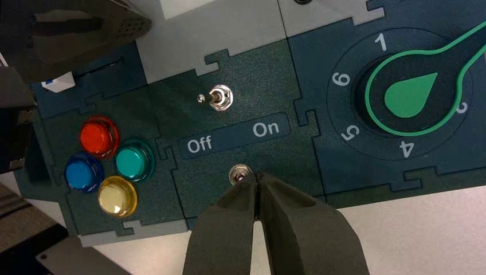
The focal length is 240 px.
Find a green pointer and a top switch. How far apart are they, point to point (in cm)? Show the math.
Green pointer: pixel (410, 94), depth ≈ 11.8 cm
Top switch: pixel (220, 97), depth ≈ 15.8 cm
Gap across the image ≈ 9.6 cm
Depth gap = 15.8 − 11.8 = 4.0 cm
Straight-line distance = √(gap across the image² + depth gap²) = √(9.6² + 4.0²) = 10.4 cm
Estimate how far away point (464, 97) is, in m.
0.13
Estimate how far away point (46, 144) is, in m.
0.20
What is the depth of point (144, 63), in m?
0.17
